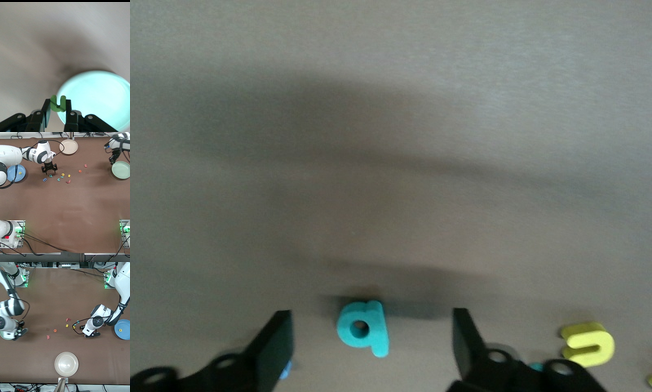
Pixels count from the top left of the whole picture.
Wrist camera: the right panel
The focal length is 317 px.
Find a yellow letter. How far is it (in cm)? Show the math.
Position in the image: (587, 344)
Edge pixels: (586, 322), (589, 366)
Span in pixels = √((589 - 586)² + (366 - 322)²) = 44 px
Physical span ≈ 2.5 cm
Distance = focal length · physical span / span in pixels = 317 · 2.5 / 44 = 18.0 cm
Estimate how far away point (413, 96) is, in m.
0.134
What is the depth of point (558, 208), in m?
0.150
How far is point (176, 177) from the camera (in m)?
0.145
